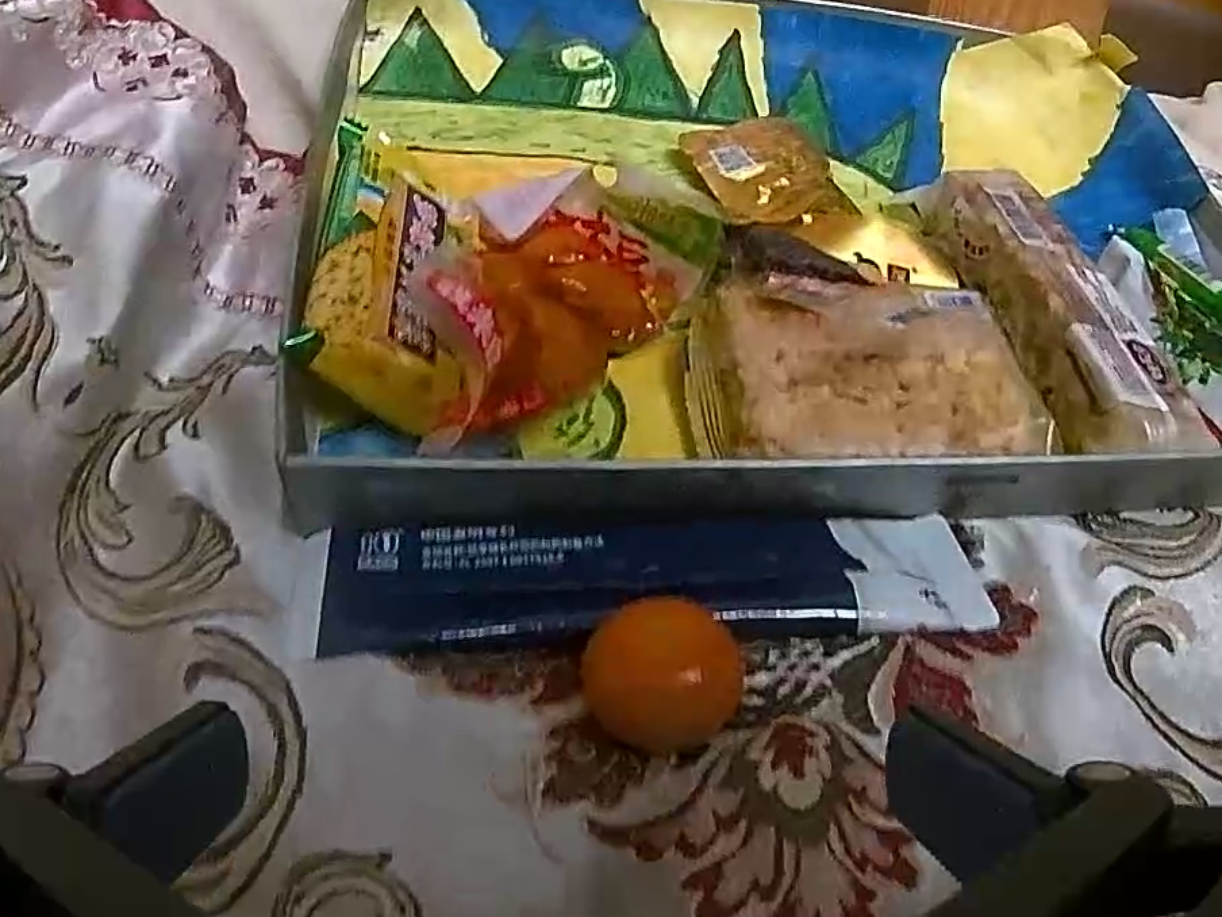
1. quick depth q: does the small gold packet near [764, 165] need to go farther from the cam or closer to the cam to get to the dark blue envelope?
closer
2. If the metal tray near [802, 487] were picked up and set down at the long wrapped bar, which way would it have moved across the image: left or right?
right
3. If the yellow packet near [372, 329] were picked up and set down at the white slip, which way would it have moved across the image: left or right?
right
